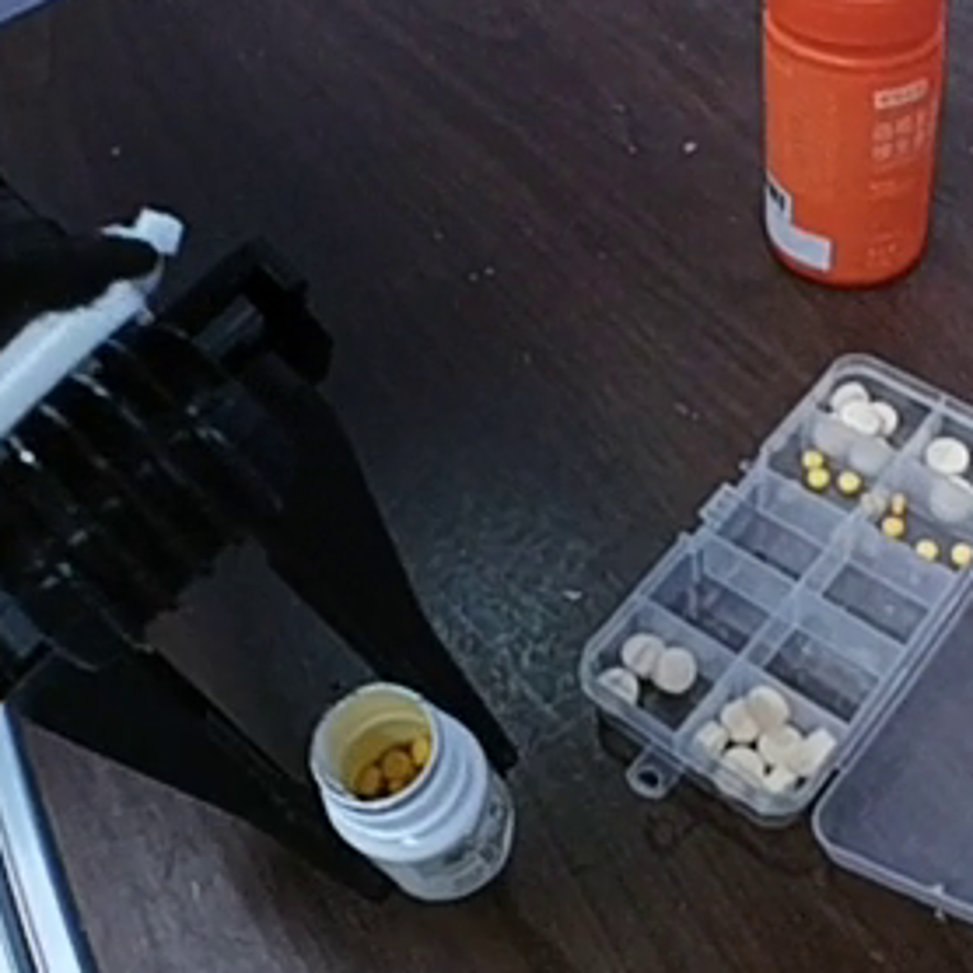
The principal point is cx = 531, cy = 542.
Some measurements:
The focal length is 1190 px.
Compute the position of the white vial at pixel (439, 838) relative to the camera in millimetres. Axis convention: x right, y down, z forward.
(-16, 51, 198)
